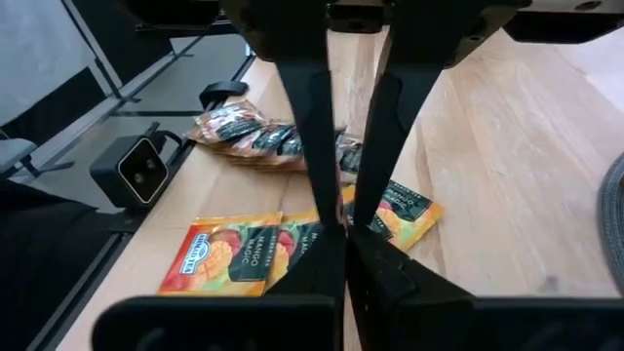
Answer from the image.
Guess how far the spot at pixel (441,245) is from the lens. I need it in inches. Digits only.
8.4

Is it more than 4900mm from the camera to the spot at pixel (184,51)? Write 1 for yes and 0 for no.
0

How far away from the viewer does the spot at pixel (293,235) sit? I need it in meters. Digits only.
0.220

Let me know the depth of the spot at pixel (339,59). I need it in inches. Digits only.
17.9

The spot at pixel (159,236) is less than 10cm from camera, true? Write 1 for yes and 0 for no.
0

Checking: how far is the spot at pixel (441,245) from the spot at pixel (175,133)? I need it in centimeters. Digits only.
28.1

